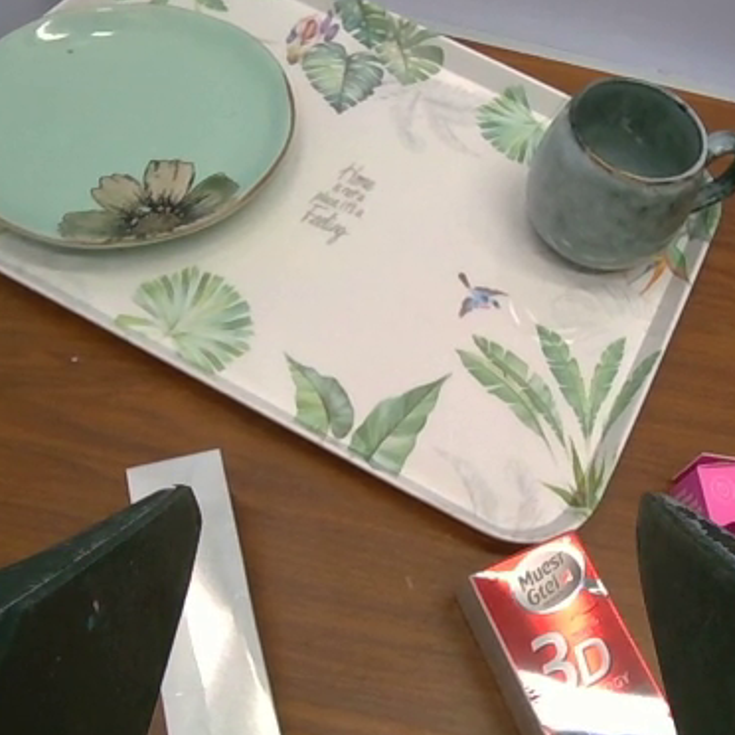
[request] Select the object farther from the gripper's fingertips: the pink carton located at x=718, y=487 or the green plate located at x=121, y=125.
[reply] green plate
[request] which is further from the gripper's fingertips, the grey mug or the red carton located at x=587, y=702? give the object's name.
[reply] grey mug
